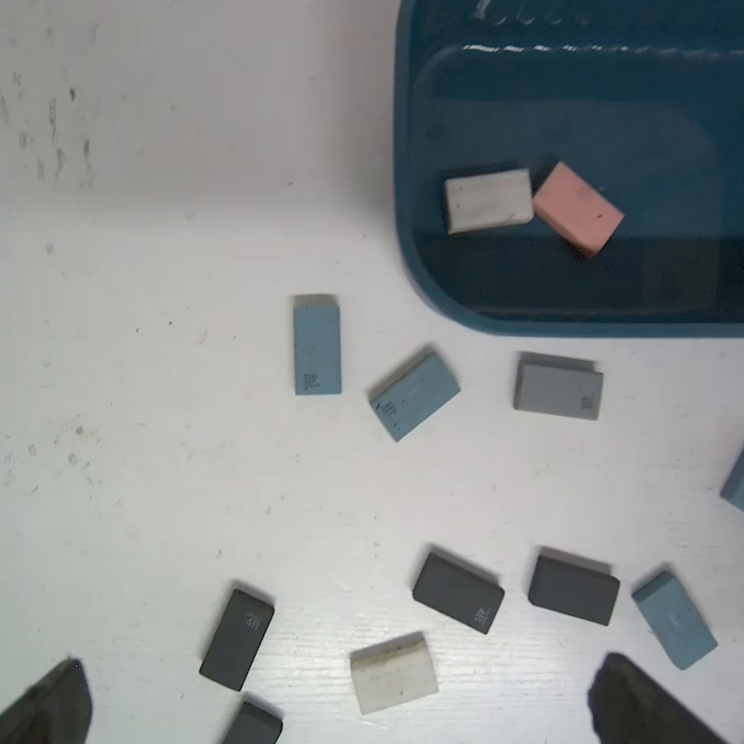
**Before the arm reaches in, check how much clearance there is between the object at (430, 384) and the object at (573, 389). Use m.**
0.032 m

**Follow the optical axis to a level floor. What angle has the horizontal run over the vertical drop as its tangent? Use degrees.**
5°

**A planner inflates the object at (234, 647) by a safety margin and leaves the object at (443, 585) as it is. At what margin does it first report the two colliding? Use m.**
0.076 m

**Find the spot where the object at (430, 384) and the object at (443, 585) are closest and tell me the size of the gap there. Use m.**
0.062 m

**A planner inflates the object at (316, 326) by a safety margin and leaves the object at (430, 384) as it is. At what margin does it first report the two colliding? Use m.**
0.018 m

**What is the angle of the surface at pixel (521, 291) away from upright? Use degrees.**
88°

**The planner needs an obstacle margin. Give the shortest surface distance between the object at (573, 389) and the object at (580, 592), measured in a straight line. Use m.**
0.073 m

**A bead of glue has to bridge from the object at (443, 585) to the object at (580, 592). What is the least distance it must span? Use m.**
0.016 m

